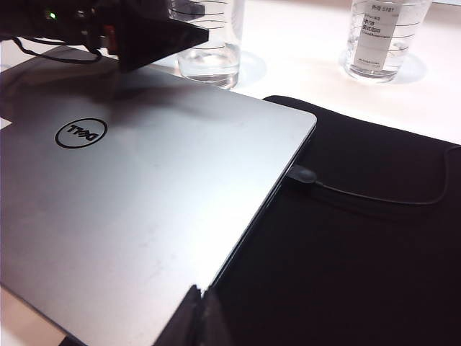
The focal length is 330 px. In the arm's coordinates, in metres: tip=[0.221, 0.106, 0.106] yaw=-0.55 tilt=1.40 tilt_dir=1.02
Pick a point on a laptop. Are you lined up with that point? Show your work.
Laptop: at (143, 209)
Where the gripper would land if it went straight down: below the image
Gap right in the image ≈ -0.049 m
Gap up in the image ≈ 0.092 m
Image right, in the arm's axes = (cos(yaw), sin(yaw)) = (cos(-0.55), sin(-0.55)) = (0.853, -0.523)
Image up, in the arm's axes = (-sin(yaw), cos(yaw)) = (0.523, 0.853)
Move = gap right · image right + gap up · image up = -0.049 · (0.853, -0.523) + 0.092 · (0.523, 0.853) = (0.006, 0.104) m
Goal = tip + move = (0.221, 0.106) + (0.006, 0.104) = (0.227, 0.210) m
Length of the move = √(0.006² + 0.104²) = 0.104 m
Lined up (within 0.02 m)? 0.104 ≥ 0.02, so no
